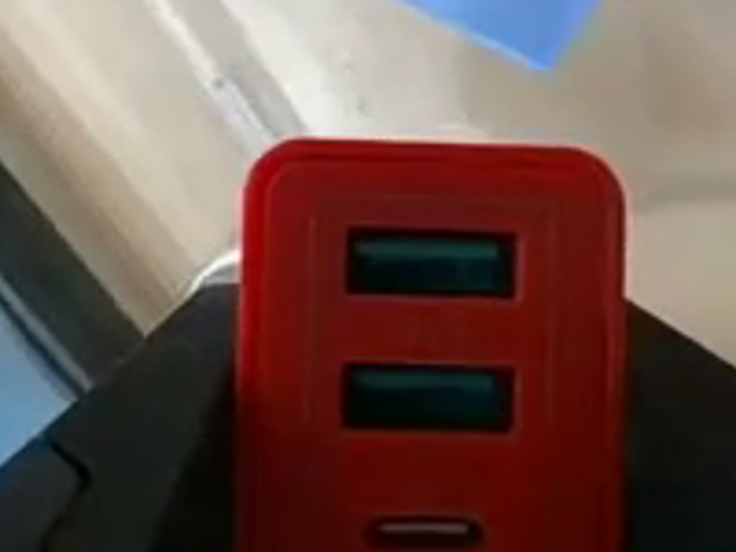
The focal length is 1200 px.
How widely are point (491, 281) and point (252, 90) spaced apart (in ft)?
0.473

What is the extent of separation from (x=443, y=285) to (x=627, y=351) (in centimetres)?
1.6

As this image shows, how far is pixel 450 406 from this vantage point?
85 mm

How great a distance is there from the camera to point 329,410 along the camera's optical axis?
3.34 inches

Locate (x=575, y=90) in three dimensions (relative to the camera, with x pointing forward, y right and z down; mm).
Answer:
(187, 32, -30)

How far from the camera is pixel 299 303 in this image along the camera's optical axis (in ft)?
0.277

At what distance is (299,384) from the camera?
0.278 feet

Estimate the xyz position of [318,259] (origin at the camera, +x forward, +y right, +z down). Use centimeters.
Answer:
(8.4, -0.4, -0.1)

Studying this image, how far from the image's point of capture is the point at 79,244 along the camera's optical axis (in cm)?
29.1

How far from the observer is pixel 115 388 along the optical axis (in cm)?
8.4

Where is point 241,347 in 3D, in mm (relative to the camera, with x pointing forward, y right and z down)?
(85, -9, 5)

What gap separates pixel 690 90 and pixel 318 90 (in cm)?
6.7

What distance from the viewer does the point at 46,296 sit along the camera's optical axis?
0.295 meters

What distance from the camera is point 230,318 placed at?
0.323 feet

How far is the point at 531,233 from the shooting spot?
0.277 feet
